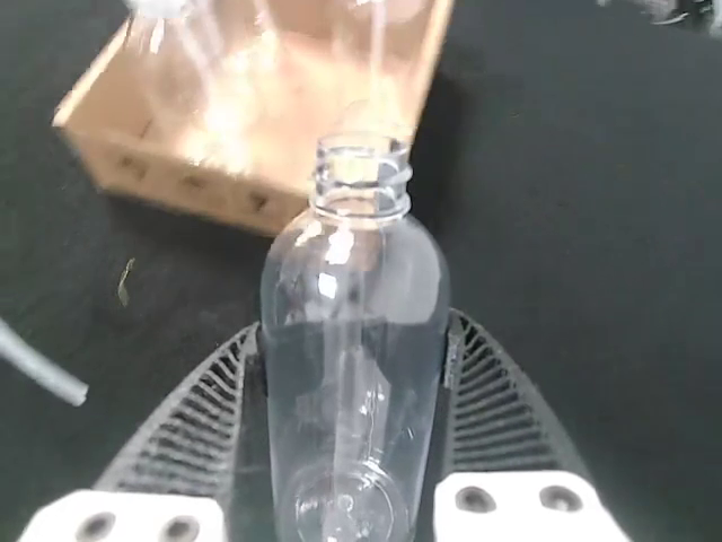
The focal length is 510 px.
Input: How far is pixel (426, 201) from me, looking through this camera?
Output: 0.277 m
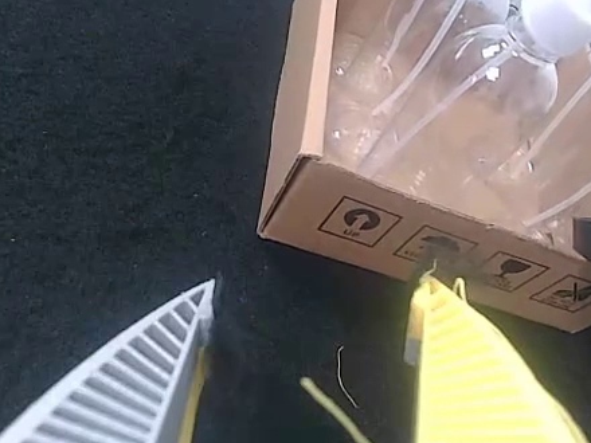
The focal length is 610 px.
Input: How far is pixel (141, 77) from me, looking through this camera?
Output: 0.255 m
